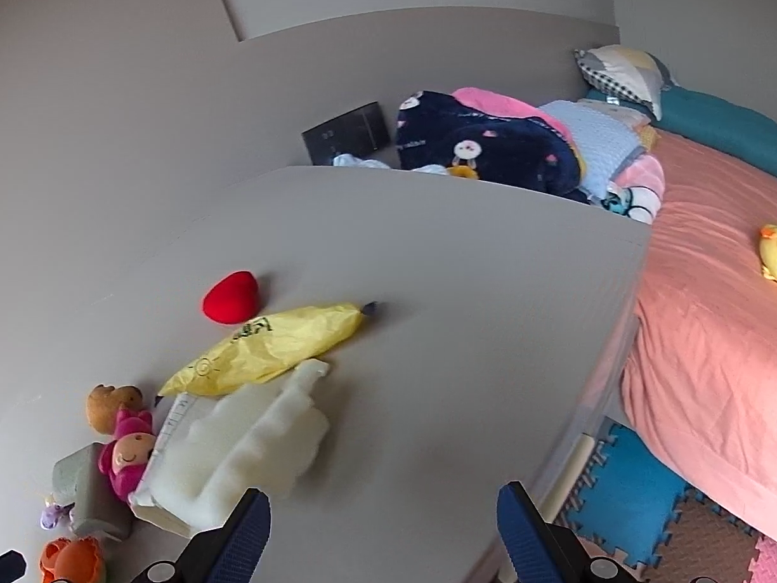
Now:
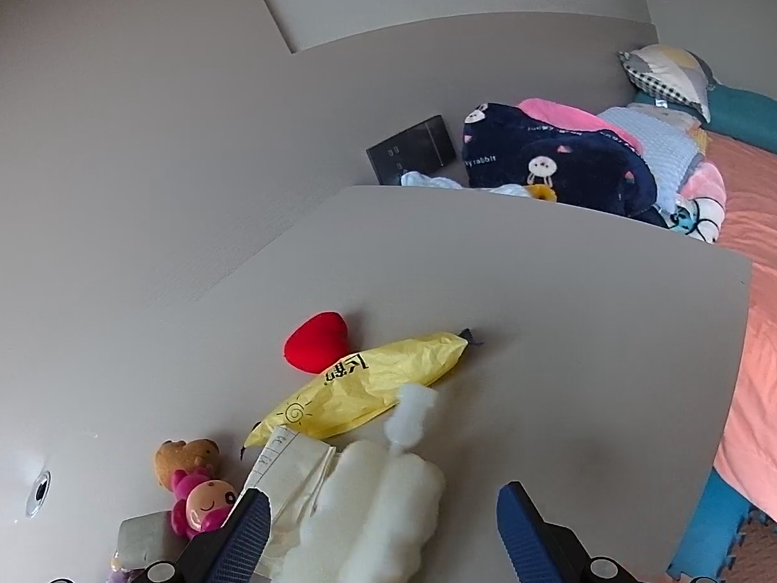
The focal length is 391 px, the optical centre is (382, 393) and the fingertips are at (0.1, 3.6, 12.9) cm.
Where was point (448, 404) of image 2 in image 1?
[340, 370]
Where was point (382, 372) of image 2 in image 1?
[283, 335]
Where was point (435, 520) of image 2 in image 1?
[311, 461]
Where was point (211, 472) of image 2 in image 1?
[138, 423]
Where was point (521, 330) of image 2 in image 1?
[422, 305]
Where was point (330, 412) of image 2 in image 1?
[236, 369]
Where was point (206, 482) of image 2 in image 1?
[133, 434]
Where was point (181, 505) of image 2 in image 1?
[108, 449]
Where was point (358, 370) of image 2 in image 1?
[263, 332]
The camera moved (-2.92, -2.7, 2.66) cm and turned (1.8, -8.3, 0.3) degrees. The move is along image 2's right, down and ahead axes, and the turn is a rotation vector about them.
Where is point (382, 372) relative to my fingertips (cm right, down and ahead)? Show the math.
Match in image 1: (283, 335)
Lens distortion: too large to triangulate
Depth by eye ≈ 20.8 cm
Right of the camera = (x - centre x) · depth / focal length = (382 - 382) · 20.8 / 391 = 0.0 cm
Down from the camera = (y - centre y) · depth / focal length = (372 - 393) · 20.8 / 391 = -1.1 cm
Offset = (right, down, depth) - fingertips = (0.0, -1.1, 20.8) - (0.1, 3.6, 12.9) = (-0.1, -4.7, 7.9) cm
Between the fingers? no
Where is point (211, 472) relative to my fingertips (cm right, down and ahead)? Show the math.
Match in image 1: (138, 423)
Lens distortion: too large to triangulate
Depth by eye ≈ 21.7 cm
Right of the camera ≈ -10.4 cm
Down from the camera ≈ 4.8 cm
Offset = (right, down, depth) - fingertips = (-10.4, 4.8, 21.7) - (0.1, 3.6, 12.9) = (-10.5, 1.2, 8.8) cm
Between the fingers? no
